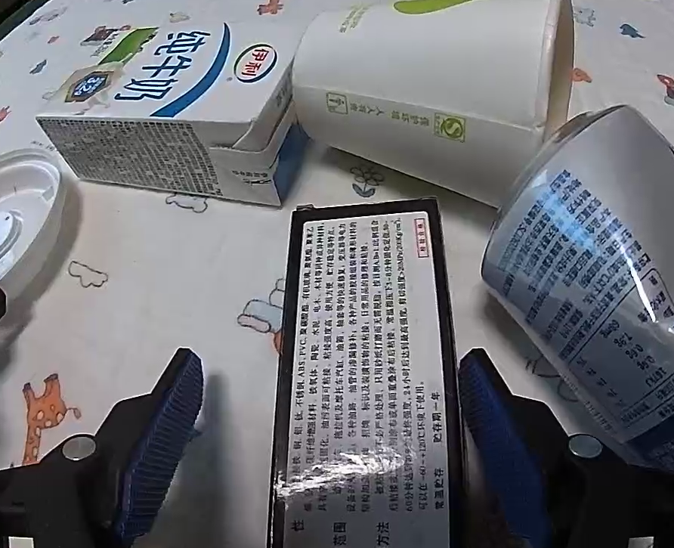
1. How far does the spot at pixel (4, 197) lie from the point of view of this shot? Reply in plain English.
I'd say 19.2cm.
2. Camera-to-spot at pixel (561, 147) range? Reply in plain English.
I'd estimate 8.7cm.
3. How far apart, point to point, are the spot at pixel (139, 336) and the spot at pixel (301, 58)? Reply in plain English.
I'd say 10.6cm.
